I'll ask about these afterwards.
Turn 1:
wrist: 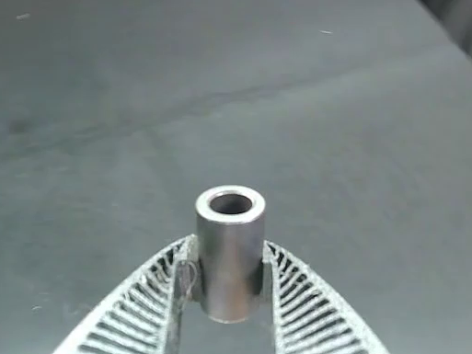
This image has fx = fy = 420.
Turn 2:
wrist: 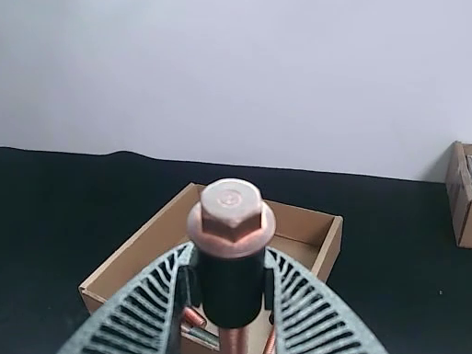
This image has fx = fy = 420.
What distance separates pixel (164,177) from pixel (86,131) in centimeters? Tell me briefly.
Straight-line distance, pixel (164,177) to pixel (86,131): 13 centimeters.
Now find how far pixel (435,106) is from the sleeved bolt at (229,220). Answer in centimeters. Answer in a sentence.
From the sleeved bolt at (229,220) to pixel (435,106) it is 38 centimeters.
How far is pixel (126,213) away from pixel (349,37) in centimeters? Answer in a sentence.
Measured in 3D, the distance from pixel (126,213) to pixel (349,37) is 29 centimeters.
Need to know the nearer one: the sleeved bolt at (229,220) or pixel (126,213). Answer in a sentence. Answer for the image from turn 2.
Looking at the sleeved bolt at (229,220) and pixel (126,213), the camera sits closer to the sleeved bolt at (229,220).
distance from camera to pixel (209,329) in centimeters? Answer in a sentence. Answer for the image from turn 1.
In camera coordinates, pixel (209,329) has a depth of 28 centimeters.
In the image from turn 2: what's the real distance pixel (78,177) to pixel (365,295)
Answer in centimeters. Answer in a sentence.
Pixel (78,177) and pixel (365,295) sit about 37 centimeters from each other.
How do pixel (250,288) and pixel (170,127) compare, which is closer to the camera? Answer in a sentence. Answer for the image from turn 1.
Of the two, pixel (250,288) and pixel (170,127), the one nearest the camera is pixel (250,288).
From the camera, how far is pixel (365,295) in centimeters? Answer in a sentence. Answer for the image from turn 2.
Measured from the camera, pixel (365,295) is 34 centimeters away.
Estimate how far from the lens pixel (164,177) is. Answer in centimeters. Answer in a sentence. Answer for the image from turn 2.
The distance from the camera to pixel (164,177) comes out to 51 centimeters.
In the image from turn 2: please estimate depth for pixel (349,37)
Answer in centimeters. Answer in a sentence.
In camera coordinates, pixel (349,37) has a depth of 41 centimeters.
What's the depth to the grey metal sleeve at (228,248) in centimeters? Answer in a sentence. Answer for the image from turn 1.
The camera sees the grey metal sleeve at (228,248) at a depth of 12 centimeters.
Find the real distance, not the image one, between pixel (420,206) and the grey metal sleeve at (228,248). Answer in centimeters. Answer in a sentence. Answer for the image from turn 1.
A string stretched from pixel (420,206) to the grey metal sleeve at (228,248) would measure 31 centimeters.
